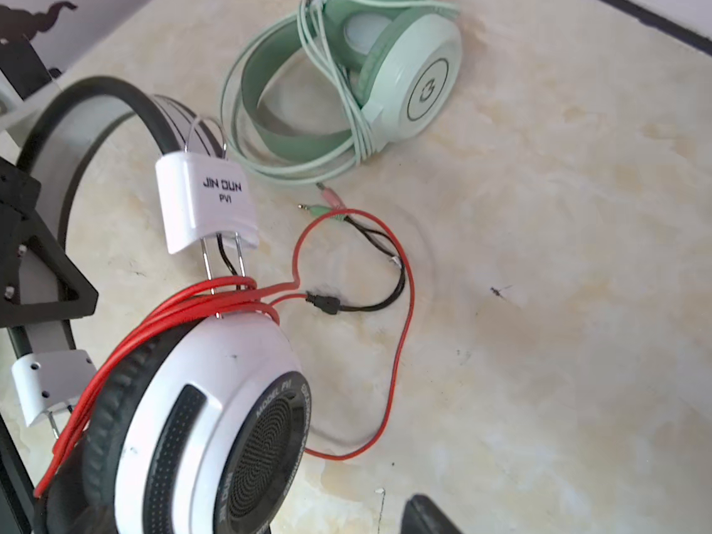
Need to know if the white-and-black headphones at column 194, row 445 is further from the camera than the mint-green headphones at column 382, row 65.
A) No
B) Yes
A)
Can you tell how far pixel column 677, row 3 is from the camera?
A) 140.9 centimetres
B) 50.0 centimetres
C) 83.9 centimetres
B)
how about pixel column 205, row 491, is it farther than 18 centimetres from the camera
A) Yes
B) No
B)
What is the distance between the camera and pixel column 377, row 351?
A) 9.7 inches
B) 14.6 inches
B)
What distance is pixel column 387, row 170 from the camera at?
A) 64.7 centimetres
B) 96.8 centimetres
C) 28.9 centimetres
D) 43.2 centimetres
D)
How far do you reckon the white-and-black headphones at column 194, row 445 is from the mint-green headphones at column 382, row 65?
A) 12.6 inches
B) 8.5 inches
A)
